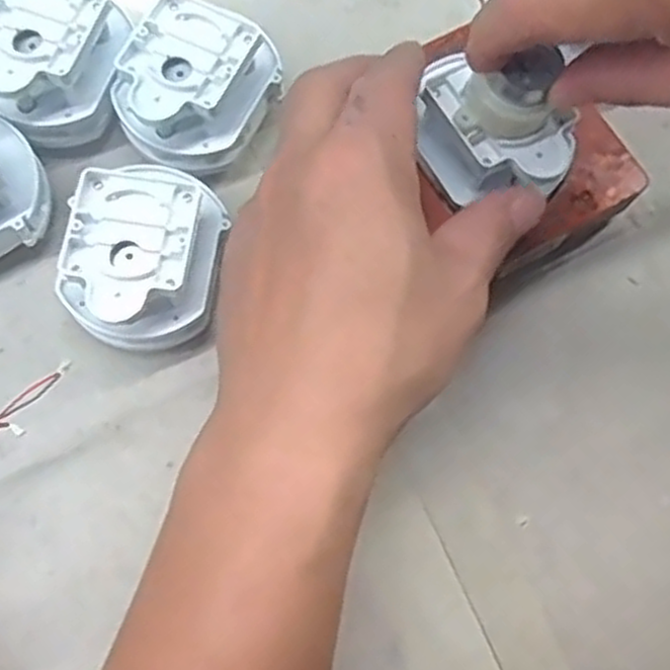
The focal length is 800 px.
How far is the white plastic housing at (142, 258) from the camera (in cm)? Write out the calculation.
Endpoints: (145, 163), (145, 352)
True size ≈ 7.3 cm
Size in the image = 352 - 163 = 189 px
Depth = focal length · true size / size in the image = 800 · 7.3 / 189 = 30.9 cm
